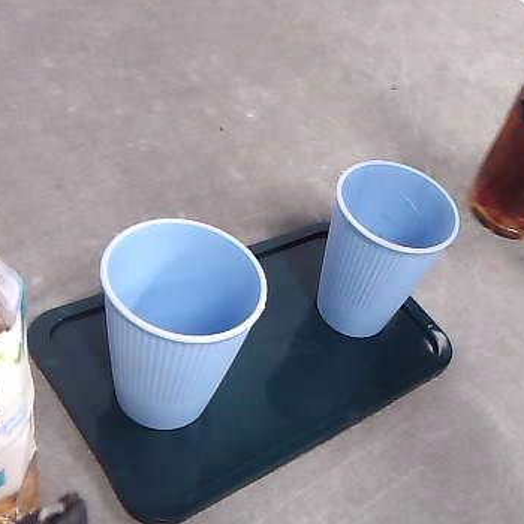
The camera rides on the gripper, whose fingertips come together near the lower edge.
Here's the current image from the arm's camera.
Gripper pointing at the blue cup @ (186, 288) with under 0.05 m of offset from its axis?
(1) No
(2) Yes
1

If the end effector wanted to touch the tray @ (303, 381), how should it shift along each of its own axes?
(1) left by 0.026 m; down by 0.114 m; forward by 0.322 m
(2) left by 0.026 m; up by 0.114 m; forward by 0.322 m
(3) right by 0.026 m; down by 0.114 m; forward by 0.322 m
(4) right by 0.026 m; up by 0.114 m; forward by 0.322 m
1

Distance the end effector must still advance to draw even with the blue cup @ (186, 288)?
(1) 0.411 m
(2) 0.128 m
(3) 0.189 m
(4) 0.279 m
4

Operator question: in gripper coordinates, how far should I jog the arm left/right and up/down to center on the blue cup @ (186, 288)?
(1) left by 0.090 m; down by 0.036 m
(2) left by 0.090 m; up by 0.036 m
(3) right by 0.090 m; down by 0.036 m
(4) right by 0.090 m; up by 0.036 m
1

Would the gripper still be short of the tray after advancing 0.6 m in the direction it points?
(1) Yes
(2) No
2

